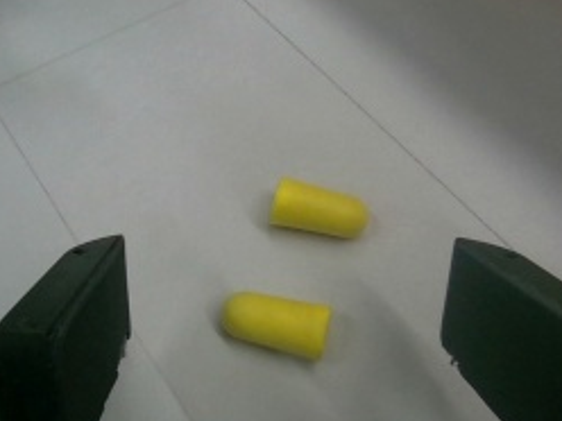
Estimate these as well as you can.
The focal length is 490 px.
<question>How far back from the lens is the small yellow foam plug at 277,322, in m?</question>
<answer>It's roughly 0.111 meters from the lens.</answer>
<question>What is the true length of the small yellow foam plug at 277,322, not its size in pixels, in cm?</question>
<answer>Somewhere around 2.4 centimeters.</answer>
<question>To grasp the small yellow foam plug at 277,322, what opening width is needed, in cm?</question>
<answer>About 1.2 centimeters, judging by the image.</answer>
